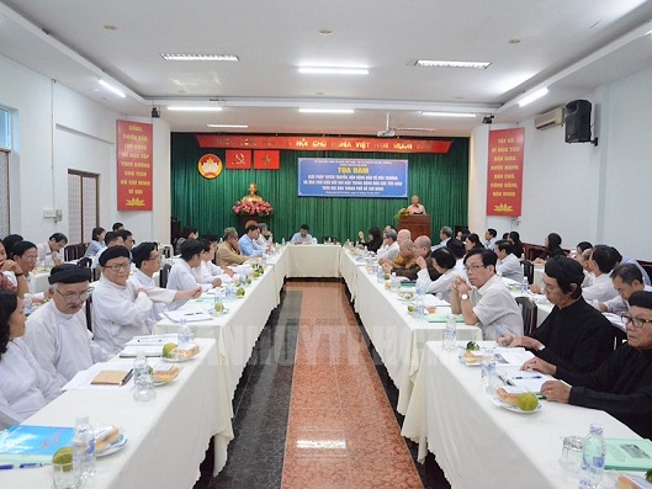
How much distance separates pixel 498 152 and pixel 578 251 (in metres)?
4.37

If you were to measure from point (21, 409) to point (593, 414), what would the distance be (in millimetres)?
2227

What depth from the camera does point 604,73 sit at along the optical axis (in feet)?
21.7

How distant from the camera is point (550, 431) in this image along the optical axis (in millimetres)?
1708

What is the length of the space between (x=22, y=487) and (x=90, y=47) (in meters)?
6.31

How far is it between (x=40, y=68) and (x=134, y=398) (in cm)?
649

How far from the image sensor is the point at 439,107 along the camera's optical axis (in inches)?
368

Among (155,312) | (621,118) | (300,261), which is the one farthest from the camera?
(300,261)

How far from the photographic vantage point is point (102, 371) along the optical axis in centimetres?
227

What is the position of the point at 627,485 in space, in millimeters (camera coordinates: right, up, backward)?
(801, -641, -1322)

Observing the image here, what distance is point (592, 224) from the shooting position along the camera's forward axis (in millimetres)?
7534

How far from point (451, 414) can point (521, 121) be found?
29.7 ft

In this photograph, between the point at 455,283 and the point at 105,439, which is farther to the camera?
the point at 455,283

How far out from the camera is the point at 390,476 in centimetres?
281

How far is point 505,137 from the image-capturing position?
9922 millimetres

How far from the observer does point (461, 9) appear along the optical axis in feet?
16.2

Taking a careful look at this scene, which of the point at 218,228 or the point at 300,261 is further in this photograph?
the point at 218,228

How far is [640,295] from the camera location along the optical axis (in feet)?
6.38

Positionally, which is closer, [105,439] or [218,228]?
[105,439]

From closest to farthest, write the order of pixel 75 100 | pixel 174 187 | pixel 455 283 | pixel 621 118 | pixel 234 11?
pixel 455 283 → pixel 234 11 → pixel 621 118 → pixel 75 100 → pixel 174 187

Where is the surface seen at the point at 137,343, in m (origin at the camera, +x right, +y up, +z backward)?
(-1.05, -0.55, -2.80)

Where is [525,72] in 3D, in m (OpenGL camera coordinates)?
(2.87, 2.48, -7.18)

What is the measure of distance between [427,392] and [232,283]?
8.33ft
